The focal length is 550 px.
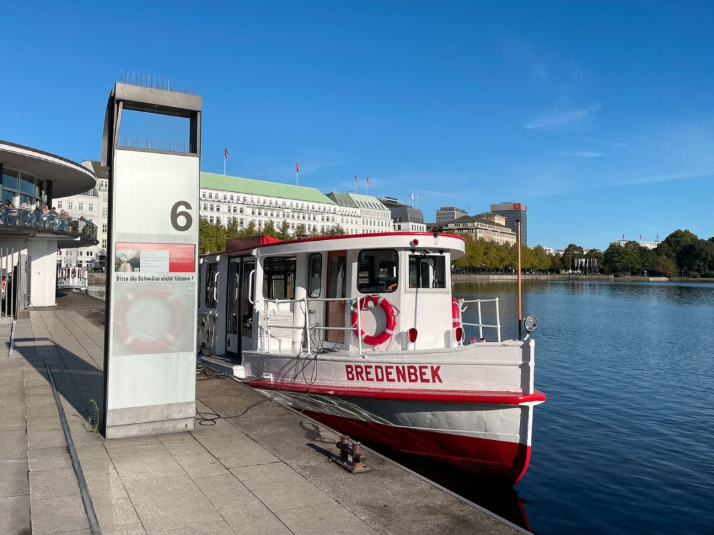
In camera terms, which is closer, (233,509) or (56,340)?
(233,509)

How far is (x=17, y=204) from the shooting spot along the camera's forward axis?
2797 cm

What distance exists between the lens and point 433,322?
34.8ft

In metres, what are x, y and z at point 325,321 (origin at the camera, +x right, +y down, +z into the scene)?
(-0.65, 1.11, 11.34)

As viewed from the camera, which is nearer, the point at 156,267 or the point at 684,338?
the point at 156,267

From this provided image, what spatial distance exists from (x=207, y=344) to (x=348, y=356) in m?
5.96

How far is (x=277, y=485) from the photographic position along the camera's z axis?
588 centimetres

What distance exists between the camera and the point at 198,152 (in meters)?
7.67

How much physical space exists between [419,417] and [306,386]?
92.5 inches

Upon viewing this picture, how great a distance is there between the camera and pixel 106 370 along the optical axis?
716cm

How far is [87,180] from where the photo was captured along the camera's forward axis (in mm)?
33250

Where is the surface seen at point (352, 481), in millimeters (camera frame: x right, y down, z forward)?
(-52, 2362, 6102)

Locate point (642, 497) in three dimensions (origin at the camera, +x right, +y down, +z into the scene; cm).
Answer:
(498, 402, 964)

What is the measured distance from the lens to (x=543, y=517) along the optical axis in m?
8.88

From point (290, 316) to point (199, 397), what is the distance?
2.77 m

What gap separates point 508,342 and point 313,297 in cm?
458

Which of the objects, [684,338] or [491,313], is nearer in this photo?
[684,338]

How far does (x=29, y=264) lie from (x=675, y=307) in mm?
54964

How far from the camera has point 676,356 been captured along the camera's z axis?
2462 cm

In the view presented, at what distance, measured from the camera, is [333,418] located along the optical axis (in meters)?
10.4

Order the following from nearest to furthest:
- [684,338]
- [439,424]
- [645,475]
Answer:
1. [439,424]
2. [645,475]
3. [684,338]

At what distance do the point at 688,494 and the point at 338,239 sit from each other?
774 cm

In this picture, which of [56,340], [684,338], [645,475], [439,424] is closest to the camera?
[439,424]
